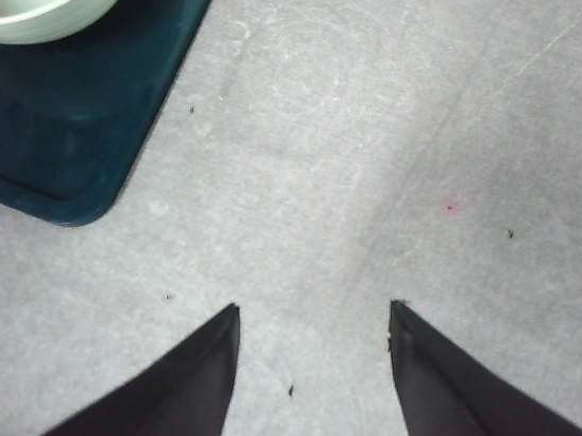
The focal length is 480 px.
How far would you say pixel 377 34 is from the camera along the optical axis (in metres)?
0.285

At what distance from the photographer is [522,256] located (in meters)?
0.266

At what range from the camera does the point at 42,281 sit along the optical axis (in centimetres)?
26.0

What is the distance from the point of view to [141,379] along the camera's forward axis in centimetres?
8.8

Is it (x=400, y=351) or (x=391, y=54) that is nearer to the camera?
(x=400, y=351)

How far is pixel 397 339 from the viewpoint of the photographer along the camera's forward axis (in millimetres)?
111

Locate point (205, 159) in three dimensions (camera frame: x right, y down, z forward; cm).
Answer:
(-4.8, -3.3, 27.2)

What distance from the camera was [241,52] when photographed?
28.2 cm

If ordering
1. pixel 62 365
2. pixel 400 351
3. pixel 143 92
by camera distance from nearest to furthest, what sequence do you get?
1. pixel 400 351
2. pixel 62 365
3. pixel 143 92

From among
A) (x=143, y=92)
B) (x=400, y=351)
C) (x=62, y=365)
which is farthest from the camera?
(x=143, y=92)

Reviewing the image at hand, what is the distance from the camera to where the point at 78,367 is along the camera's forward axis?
9.97 inches

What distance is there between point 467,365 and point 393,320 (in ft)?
0.096

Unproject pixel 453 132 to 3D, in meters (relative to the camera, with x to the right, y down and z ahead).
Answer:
(0.096, -0.051, 0.277)

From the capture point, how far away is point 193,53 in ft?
0.922

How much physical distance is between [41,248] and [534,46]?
12.14 inches

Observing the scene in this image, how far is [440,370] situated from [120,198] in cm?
21.9

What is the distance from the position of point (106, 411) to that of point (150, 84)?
22.8cm

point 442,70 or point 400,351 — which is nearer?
point 400,351

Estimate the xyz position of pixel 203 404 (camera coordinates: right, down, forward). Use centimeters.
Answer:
(-1.7, 3.6, 9.4)

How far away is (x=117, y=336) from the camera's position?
25.6 cm

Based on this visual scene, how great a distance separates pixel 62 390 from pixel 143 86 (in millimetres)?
166

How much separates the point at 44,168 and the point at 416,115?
0.210 meters
